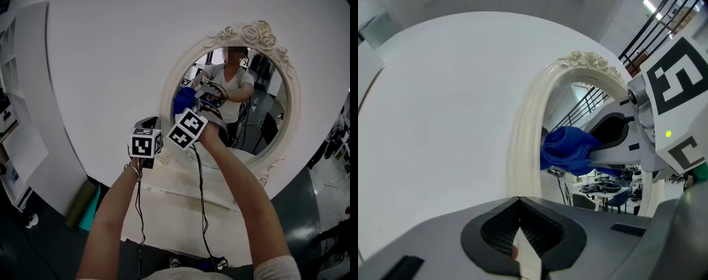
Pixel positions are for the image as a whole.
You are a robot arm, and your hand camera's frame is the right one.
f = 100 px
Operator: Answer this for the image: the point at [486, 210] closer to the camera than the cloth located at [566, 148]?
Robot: yes
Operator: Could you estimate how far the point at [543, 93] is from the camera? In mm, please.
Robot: ~192 millimeters
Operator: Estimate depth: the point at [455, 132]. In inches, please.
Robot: ~5.5 inches
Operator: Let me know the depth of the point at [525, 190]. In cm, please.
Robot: ~13.5 centimeters
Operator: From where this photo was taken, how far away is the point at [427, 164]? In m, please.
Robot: ~0.115 meters
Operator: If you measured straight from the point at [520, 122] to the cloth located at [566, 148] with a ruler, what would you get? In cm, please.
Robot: ~8.0 centimeters
